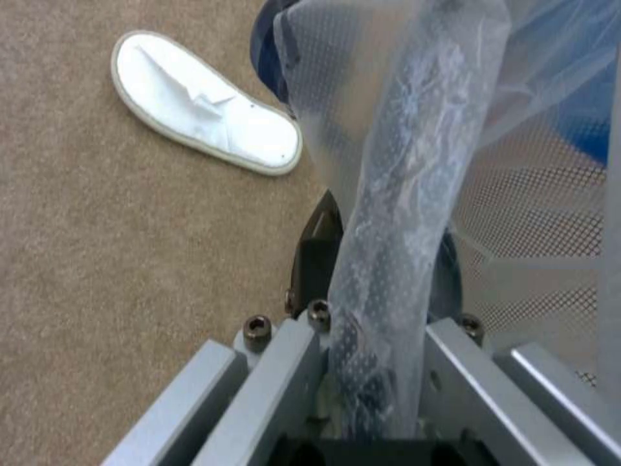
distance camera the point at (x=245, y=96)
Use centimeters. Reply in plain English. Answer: Estimated at 47.5cm.
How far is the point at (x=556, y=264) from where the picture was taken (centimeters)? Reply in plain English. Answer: Roughly 19.3cm.
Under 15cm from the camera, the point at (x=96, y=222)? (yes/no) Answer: No
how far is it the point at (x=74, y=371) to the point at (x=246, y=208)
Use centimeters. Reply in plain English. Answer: roughly 23.9cm
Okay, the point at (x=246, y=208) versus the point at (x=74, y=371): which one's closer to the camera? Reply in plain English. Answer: Pretty sure it's the point at (x=74, y=371).
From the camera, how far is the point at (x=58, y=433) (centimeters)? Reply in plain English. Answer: That's 30.7cm.
